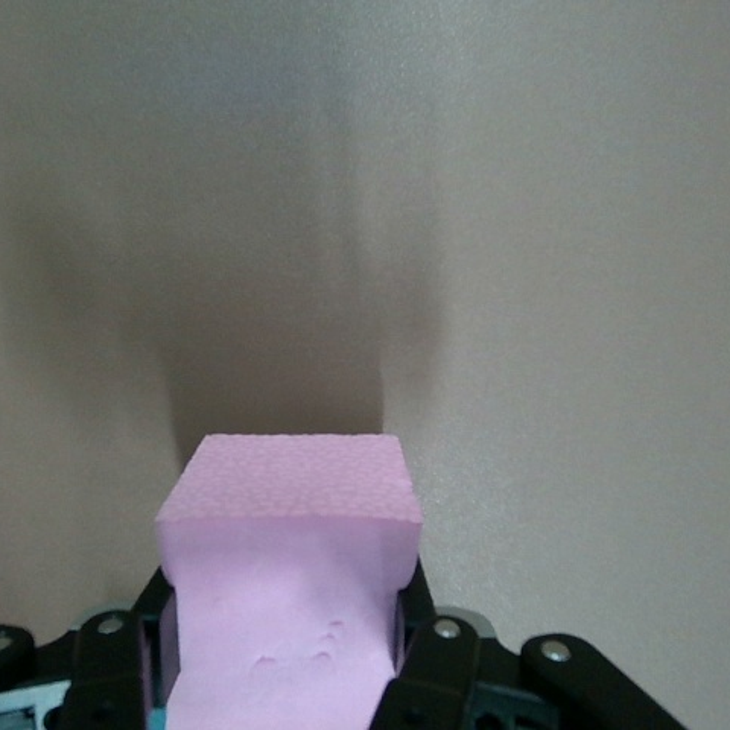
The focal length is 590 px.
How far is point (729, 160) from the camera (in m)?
0.183
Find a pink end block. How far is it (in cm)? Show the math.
Pixel: (288, 533)
Opposite edges: (171, 582), (408, 582)
Apparent size = 408 − 171 = 237 px
Physical size ≈ 5.4 cm
Distance = focal length × physical size / apparent size = 590 × 5.4 / 237 = 13.4 cm
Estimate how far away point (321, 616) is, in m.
0.137
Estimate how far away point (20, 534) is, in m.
0.211
